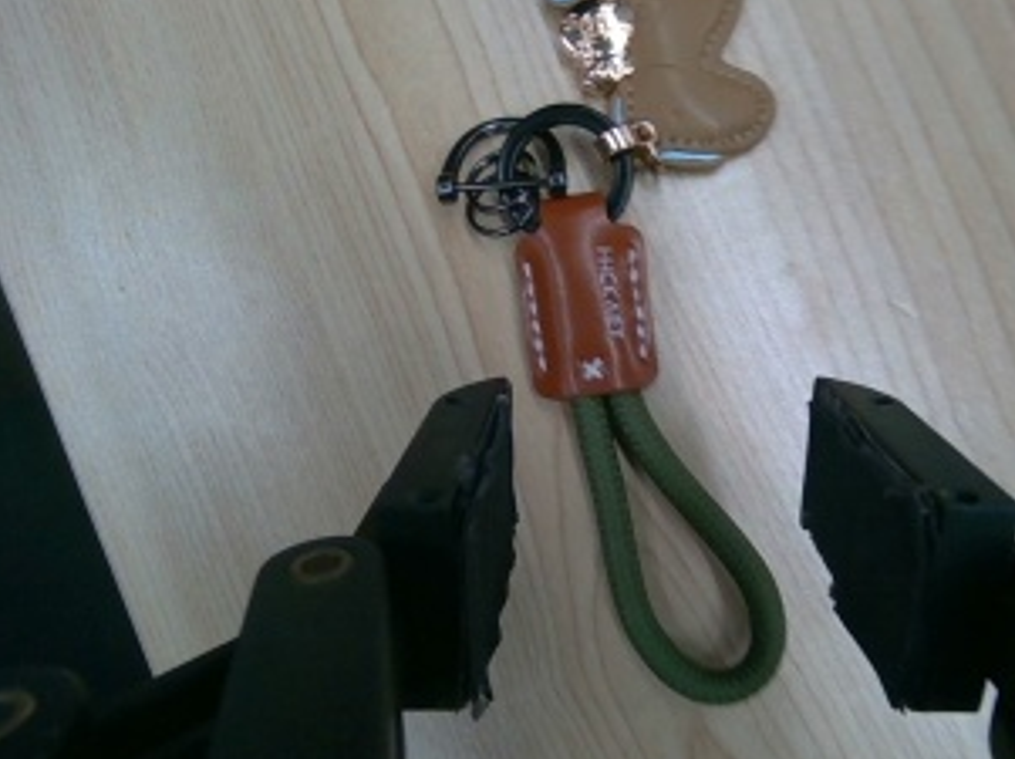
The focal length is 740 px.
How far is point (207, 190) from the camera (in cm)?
15.3
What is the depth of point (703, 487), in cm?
14.7
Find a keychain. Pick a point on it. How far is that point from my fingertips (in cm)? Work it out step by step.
Where the fingertips would meet: pixel (657, 436), depth ≈ 11.2 cm
Keychain: pixel (581, 264), depth ≈ 14.1 cm
Ahead = object depth − fingertip depth = 14.1 − 11.2 = 2.9 cm
Right of the fingertips ≈ -1.2 cm
Down from the fingertips ≈ -3.1 cm
Straight-line distance = √(ahead² + right² + down²) = √(2.9² + (-1.2)² + (-3.1)²) = 4.4 cm
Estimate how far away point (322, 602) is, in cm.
6.4
